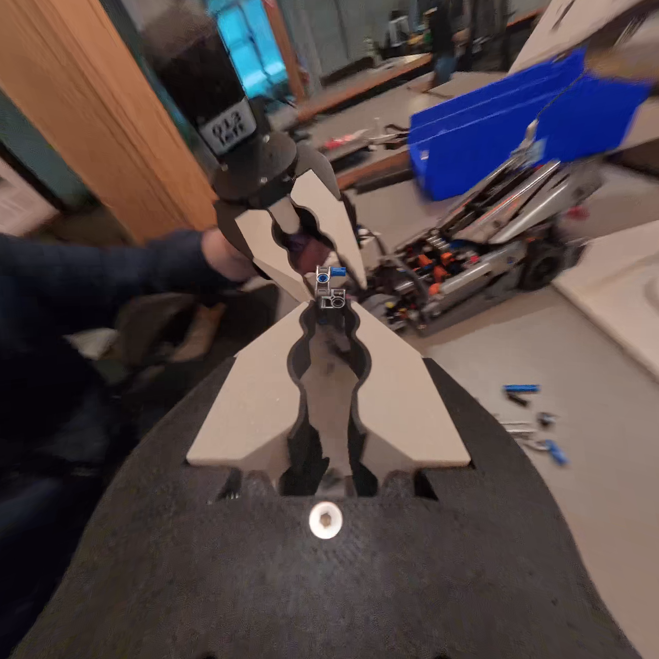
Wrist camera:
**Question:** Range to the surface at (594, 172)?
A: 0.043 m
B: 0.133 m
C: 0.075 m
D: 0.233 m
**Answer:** D

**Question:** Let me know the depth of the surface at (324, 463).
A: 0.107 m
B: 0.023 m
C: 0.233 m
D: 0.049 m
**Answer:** C

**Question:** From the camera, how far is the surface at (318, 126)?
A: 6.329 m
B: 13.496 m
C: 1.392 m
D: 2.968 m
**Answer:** C

